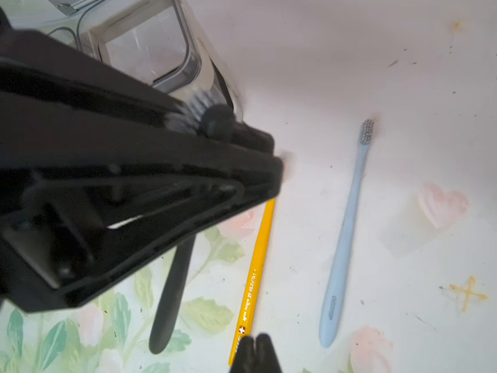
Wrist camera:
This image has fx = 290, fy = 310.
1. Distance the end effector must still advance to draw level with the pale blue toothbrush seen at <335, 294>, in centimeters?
12.2cm
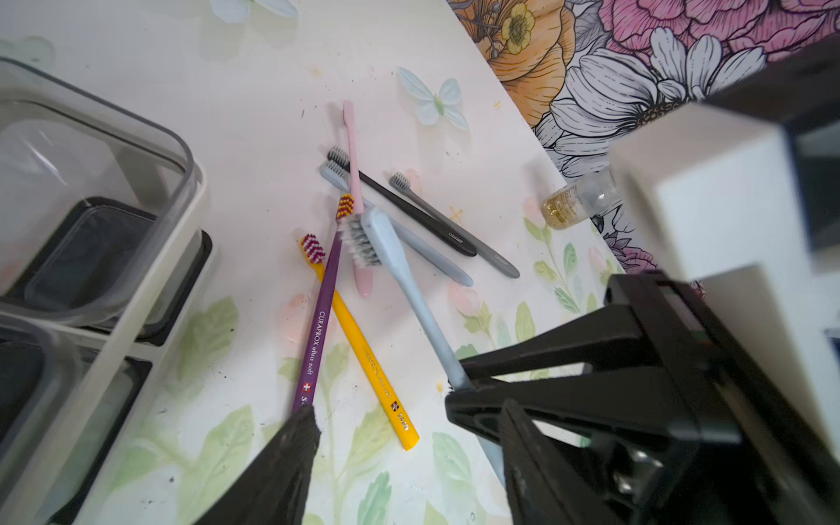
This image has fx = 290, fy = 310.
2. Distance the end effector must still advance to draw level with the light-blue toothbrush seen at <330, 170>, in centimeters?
21.8cm
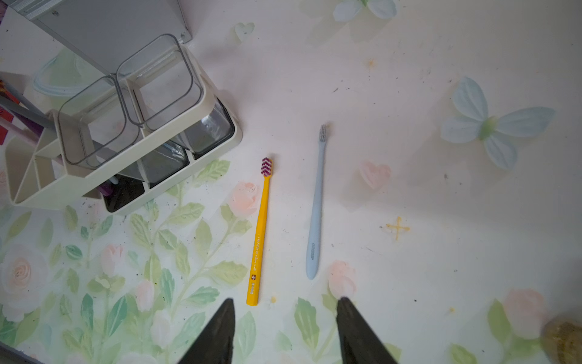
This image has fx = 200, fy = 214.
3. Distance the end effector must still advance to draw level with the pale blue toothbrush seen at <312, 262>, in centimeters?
12.9cm
